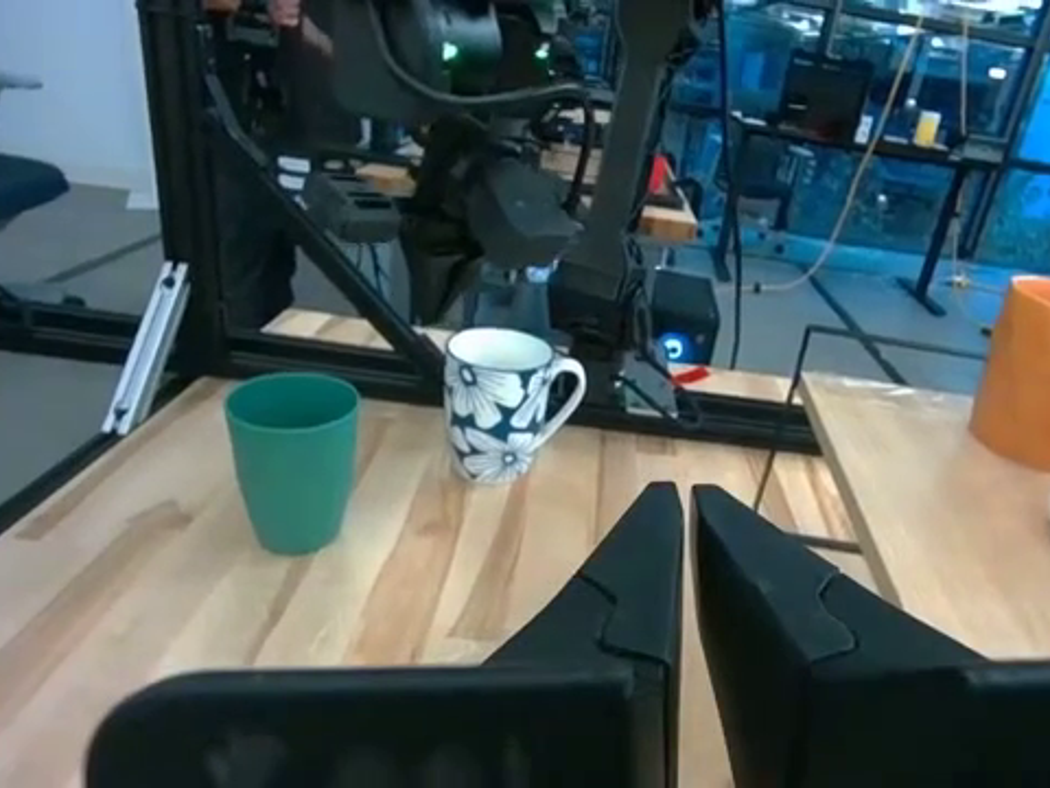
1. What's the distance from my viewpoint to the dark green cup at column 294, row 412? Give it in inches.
roughly 18.8 in
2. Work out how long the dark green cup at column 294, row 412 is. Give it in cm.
roughly 11.9 cm
